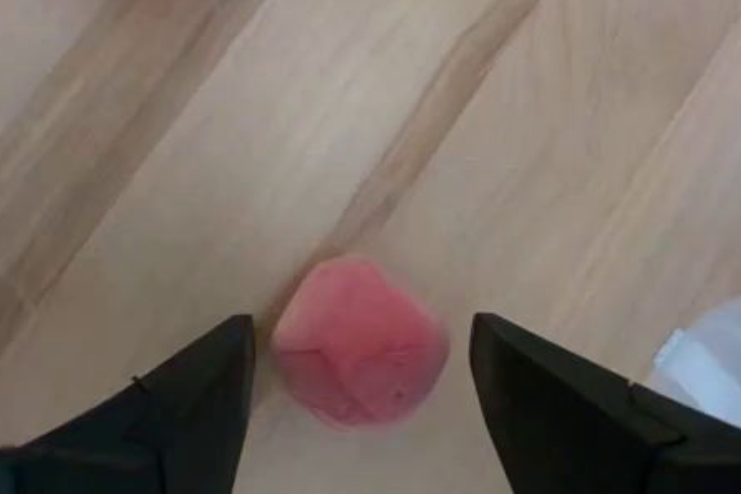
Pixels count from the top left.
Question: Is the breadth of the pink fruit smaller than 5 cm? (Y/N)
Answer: Y

